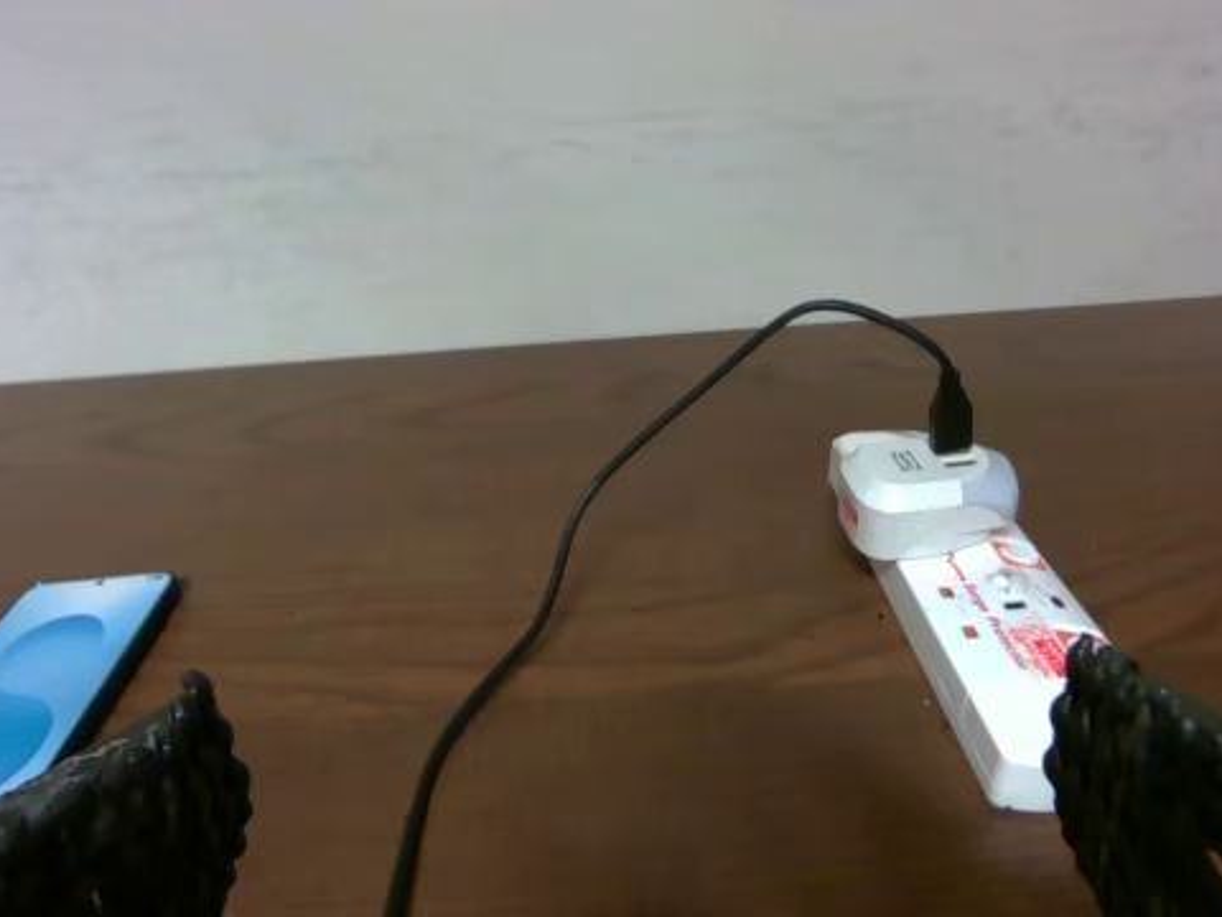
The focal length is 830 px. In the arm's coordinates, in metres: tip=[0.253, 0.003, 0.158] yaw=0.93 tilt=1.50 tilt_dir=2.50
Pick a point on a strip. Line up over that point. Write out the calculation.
Strip: at (966, 599)
Spot straight below the gripper: below the image
Offset right in the image ~ 0.126 m
Offset up in the image ~ 0.191 m
Image right, in the arm's axes = (cos(yaw), sin(yaw)) = (cos(0.93), sin(0.93)) = (0.598, 0.802)
Image up, in the arm's axes = (-sin(yaw), cos(yaw)) = (-0.802, 0.598)
Move = offset right * image right + offset up * image up = 0.126 * (0.598, 0.802) + 0.191 * (-0.802, 0.598) = (-0.078, 0.215) m
Goal = tip + move = (0.253, 0.003) + (-0.078, 0.215) = (0.175, 0.218) m
Length of the move = sqrt((-0.078)**2 + 0.215**2) = 0.229 m
Lined up already (within 0.02 m)? 0.229 >= 0.02, so no
